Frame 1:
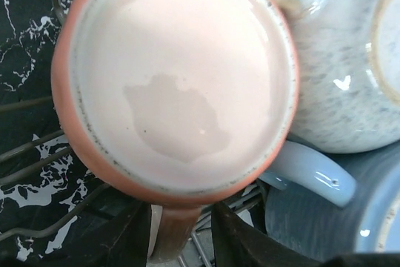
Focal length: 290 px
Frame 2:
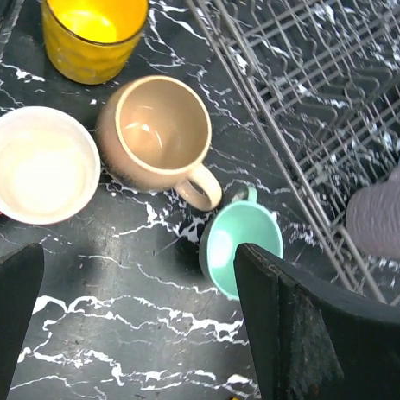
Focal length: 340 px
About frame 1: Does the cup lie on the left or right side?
right
